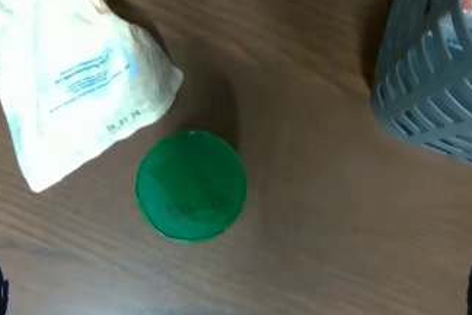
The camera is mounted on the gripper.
Sliding the white pouch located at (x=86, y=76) straight sideways in the image until it meets the green plastic lid, which direction would it travel: left or right?
=> right
Does moving the green plastic lid a short way to the right in the image take it farther from the white pouch?
=> yes
Treating the image as a 2D array with row 0 at the bottom, is the white pouch in a higher-numbered row than the green plastic lid?
=> yes
